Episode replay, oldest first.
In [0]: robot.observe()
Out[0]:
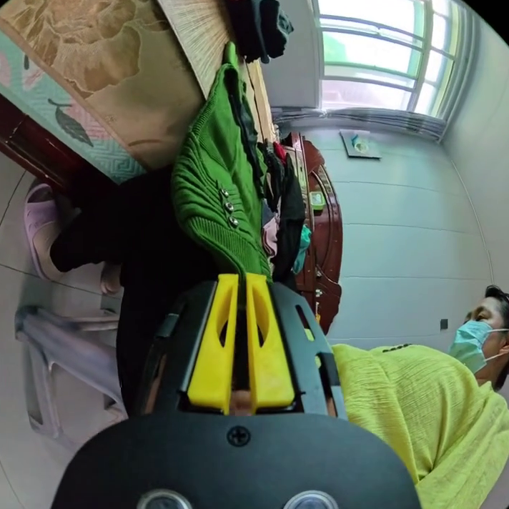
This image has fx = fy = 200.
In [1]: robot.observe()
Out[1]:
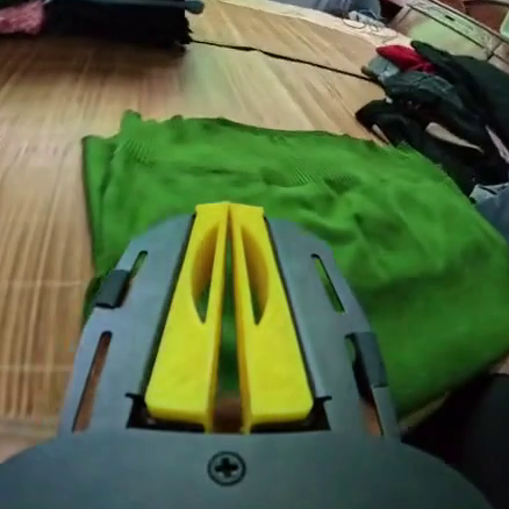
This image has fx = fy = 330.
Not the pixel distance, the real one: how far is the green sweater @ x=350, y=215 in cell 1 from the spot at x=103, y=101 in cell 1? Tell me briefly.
Around 0.40 m.

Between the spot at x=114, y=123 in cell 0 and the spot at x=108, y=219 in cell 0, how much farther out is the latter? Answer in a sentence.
It's 0.10 m deeper.

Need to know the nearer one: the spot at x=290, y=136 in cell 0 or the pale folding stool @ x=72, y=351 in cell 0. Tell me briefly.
Going with the pale folding stool @ x=72, y=351 in cell 0.

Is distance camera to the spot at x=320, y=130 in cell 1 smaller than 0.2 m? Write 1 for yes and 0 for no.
0

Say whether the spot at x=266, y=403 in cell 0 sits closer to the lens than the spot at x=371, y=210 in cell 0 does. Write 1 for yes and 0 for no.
1

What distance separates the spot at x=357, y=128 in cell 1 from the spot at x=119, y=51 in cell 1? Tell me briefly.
About 0.53 m apart.

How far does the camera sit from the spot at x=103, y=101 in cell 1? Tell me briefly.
0.44 m from the camera.

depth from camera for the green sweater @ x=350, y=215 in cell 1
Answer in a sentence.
It's about 0.36 m away.

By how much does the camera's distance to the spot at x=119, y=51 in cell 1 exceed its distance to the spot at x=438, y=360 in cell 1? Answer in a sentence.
It's 0.27 m farther away.

